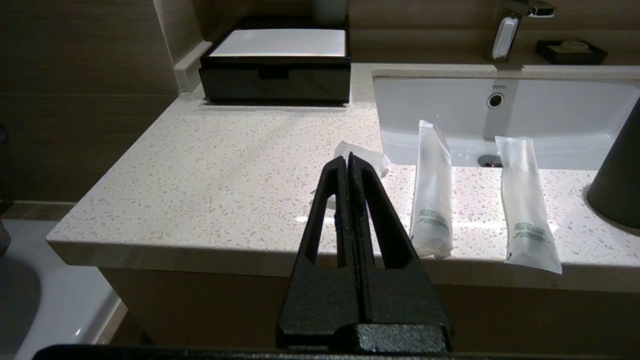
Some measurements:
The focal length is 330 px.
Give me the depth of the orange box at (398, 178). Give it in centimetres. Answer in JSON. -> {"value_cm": null}
At which pixel can you see a basin, and how far away, in centimetres? Answer in JSON. -> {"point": [550, 115], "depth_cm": 61.3}
Report the depth value at the box at (275, 70). Give it in centimetres. Answer in JSON. -> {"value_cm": 45.3}
Work out how far the spot at pixel (402, 175) is from the camera's viewpoint. Give it in centimetres. Answer in JSON. -> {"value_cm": 35.5}
What's the distance from my viewpoint to the spot at pixel (246, 193)? Give it in centimetres. Answer in JSON. -> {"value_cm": 33.5}
